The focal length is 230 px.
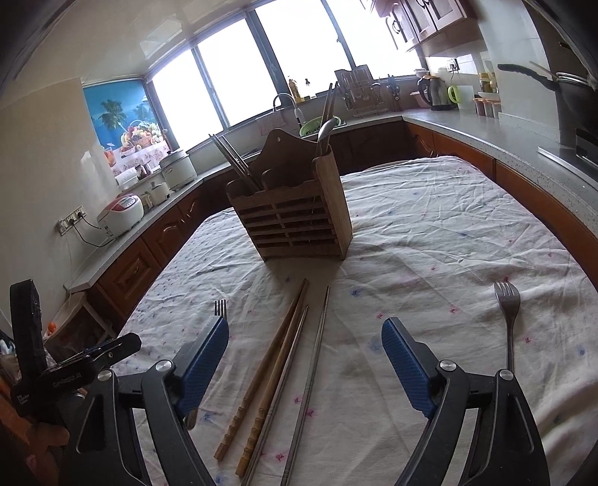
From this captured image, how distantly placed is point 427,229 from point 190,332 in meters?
0.370

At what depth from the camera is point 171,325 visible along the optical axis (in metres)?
0.317

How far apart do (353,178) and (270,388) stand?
0.497 m

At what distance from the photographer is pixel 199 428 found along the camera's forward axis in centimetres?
16.6

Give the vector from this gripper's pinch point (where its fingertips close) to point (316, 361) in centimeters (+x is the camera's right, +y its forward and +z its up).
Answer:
(1.1, 7.2, -6.2)

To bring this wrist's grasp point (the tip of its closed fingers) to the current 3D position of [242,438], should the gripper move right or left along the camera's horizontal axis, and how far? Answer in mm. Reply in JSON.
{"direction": "left", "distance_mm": 56}

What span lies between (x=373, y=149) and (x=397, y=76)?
3.129 ft

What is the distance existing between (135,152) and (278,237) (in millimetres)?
2200

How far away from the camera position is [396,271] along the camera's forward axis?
258 millimetres

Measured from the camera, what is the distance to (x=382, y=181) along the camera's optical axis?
47.6cm

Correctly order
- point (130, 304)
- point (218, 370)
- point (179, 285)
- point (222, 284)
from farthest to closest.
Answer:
point (130, 304) → point (179, 285) → point (222, 284) → point (218, 370)

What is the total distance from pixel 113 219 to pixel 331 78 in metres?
1.983

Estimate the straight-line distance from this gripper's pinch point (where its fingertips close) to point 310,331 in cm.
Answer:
11.3

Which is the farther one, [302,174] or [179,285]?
[179,285]

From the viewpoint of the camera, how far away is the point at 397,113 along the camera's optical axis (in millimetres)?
1194

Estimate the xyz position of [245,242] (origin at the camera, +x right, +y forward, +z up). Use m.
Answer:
(-0.120, 0.461, 0.030)

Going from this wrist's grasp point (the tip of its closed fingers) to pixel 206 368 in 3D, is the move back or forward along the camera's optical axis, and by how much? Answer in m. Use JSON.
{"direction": "back", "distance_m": 0.048}

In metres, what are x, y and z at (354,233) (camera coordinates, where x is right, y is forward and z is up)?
(0.079, 0.352, 0.037)

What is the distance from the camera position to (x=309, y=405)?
0.548 feet

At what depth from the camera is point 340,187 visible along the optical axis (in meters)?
0.306

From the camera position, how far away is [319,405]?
6.44 inches

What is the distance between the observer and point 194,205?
144.2 cm

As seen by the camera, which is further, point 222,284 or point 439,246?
point 222,284

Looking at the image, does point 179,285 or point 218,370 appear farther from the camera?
point 179,285

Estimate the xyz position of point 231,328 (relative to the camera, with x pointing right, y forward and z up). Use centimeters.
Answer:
(-9.3, 27.5, -9.1)

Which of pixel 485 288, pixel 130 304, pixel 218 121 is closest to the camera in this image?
pixel 485 288

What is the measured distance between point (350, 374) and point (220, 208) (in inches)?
66.91
